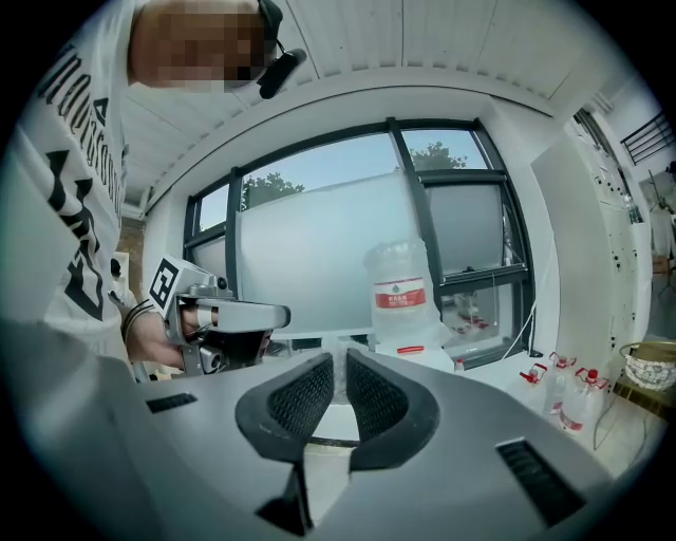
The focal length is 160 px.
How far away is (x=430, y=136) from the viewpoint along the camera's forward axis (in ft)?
3.810

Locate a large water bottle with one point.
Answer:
(401, 294)

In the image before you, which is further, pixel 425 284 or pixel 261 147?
pixel 261 147

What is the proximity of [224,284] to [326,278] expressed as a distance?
102.0 cm

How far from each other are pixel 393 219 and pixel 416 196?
24.6 centimetres

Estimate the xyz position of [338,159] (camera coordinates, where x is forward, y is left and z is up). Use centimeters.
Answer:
(127.8, 1.5, 102.1)

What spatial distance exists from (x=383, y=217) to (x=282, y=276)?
955 millimetres

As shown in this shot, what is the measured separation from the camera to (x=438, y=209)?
1.096 m

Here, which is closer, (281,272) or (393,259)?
(393,259)

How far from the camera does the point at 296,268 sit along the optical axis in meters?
1.289

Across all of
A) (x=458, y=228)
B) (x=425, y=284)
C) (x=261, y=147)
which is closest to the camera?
(x=425, y=284)

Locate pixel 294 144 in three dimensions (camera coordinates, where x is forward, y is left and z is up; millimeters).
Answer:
(1326, 464, 1279)

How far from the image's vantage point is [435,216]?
1100 mm

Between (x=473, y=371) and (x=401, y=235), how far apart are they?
1.208 meters

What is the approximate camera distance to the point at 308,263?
4.153 ft

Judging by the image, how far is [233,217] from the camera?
141.7 cm

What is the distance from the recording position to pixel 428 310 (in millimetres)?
549

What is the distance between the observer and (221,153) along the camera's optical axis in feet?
4.006
